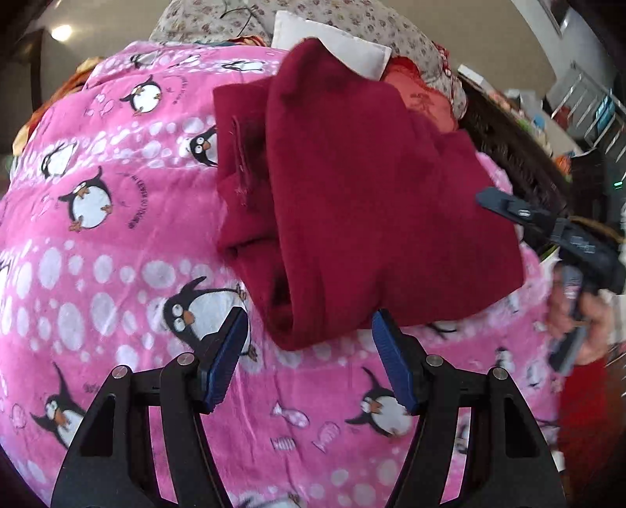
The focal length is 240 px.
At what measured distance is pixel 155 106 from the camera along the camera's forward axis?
154mm

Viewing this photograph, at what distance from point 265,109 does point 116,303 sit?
16.1 centimetres

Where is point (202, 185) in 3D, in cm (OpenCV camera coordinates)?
(-7.6, -5.0, 15.5)

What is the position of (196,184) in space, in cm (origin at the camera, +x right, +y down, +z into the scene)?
(-8.0, -5.1, 15.3)

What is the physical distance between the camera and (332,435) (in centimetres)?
11.9

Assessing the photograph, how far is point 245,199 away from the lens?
0.439 ft

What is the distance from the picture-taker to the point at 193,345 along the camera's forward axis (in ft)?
0.369

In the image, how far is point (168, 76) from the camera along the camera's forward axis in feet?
0.520

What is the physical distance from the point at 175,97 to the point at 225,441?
0.260m

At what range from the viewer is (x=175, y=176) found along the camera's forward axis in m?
0.145

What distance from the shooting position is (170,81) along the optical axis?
0.513ft

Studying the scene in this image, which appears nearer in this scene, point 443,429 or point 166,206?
point 443,429

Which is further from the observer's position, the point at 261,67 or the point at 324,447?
the point at 261,67

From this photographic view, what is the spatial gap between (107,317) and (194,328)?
0.051 m

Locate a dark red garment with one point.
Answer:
(372,195)

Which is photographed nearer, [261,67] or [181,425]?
[181,425]

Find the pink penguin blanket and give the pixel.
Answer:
(98, 274)

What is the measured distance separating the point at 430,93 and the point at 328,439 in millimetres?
1064

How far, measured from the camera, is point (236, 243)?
5.28 inches
